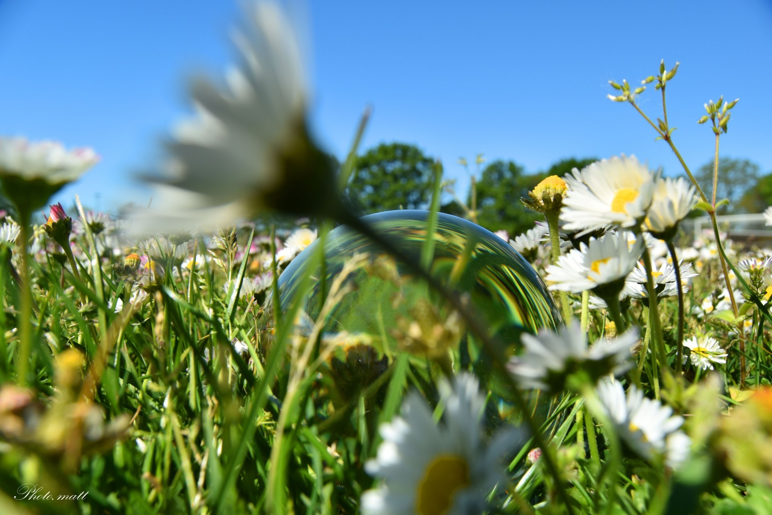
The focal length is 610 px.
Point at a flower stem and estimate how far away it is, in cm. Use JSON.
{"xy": [25, 303], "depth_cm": 12.4}
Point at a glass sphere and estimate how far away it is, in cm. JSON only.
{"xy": [403, 291], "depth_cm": 17.0}
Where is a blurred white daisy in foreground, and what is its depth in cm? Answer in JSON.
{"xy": [569, 357], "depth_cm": 11.1}
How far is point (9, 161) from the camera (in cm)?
12.0
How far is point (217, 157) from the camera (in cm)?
9.6
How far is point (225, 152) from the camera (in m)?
0.10
